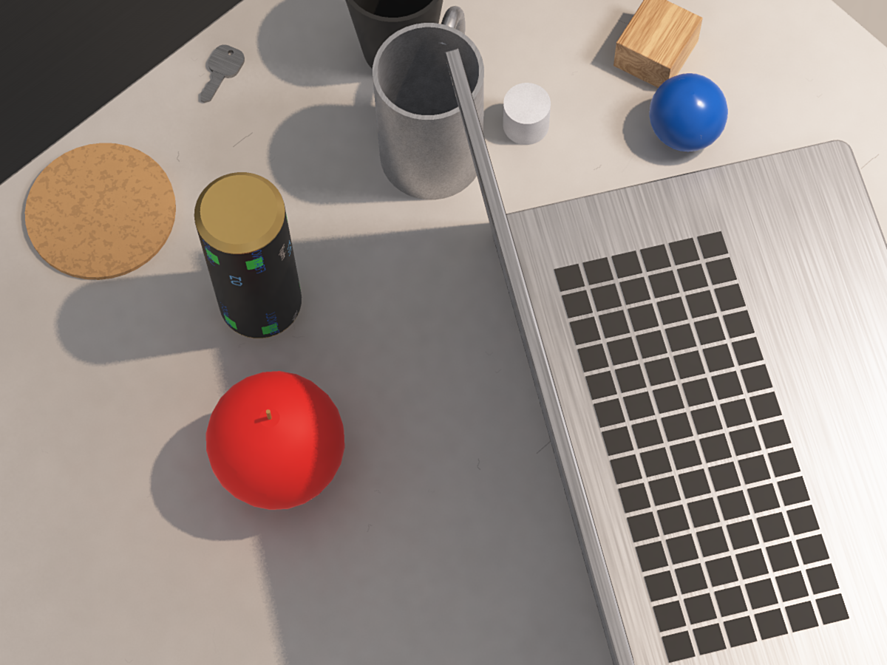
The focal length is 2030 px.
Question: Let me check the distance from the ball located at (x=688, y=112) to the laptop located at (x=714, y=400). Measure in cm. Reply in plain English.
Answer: Measured point to point, the ball located at (x=688, y=112) and the laptop located at (x=714, y=400) are 19 centimetres apart.

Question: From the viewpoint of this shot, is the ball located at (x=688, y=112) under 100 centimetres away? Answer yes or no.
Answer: no

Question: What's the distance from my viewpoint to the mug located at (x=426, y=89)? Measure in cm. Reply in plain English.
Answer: The distance from the camera to the mug located at (x=426, y=89) comes out to 133 centimetres.

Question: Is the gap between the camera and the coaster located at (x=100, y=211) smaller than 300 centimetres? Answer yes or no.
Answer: yes

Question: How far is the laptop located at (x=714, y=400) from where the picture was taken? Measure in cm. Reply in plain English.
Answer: The laptop located at (x=714, y=400) lies at roughly 126 centimetres from the camera.

